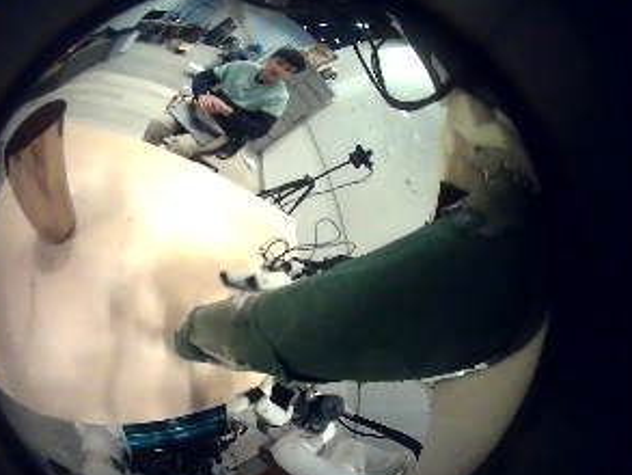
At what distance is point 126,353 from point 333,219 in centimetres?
143.2

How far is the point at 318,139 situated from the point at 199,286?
1897 mm

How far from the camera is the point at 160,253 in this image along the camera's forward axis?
0.854 ft

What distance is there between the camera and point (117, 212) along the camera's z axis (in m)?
0.182

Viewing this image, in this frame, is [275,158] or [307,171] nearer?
[307,171]

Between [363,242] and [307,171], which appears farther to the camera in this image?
[307,171]

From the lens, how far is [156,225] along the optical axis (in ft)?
0.882

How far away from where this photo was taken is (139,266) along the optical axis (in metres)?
0.203

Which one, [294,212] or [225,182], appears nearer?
[225,182]

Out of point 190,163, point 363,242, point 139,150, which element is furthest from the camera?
point 363,242

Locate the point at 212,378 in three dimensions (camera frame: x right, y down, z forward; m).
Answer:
(-0.240, 0.368, 0.252)

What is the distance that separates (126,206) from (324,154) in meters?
1.699

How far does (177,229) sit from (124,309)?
247 mm

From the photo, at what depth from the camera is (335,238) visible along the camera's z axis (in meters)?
1.375

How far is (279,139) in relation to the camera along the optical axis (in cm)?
208.8

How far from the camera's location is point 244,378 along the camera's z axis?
0.339 meters

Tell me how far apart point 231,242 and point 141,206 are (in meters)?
0.300

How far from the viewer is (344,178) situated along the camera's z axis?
1464mm

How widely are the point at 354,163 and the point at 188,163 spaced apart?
835 mm

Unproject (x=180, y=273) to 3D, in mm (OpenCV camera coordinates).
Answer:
(-325, 77, 291)

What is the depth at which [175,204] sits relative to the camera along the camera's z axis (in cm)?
33.8

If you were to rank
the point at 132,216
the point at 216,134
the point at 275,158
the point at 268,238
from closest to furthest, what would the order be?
the point at 132,216, the point at 268,238, the point at 216,134, the point at 275,158

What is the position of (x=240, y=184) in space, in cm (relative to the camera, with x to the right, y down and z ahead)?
(-79.1, -62.3, 165.4)
